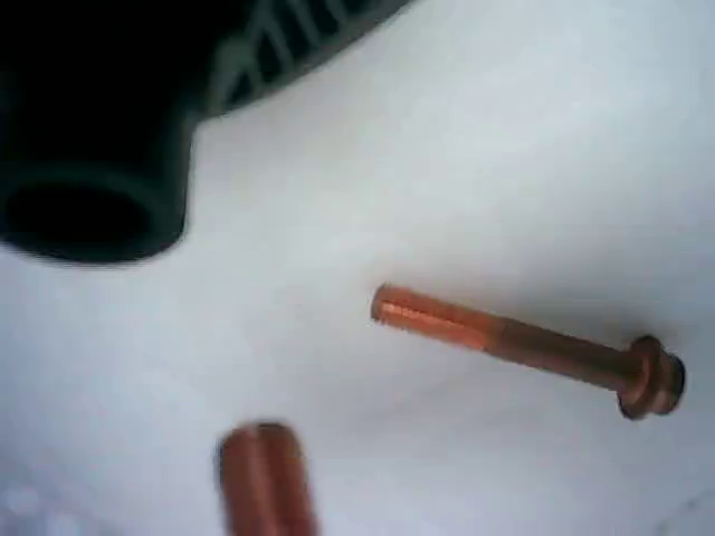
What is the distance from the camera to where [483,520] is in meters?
0.166

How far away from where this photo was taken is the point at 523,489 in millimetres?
161

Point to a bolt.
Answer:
(526, 347)

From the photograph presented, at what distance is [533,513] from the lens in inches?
6.45
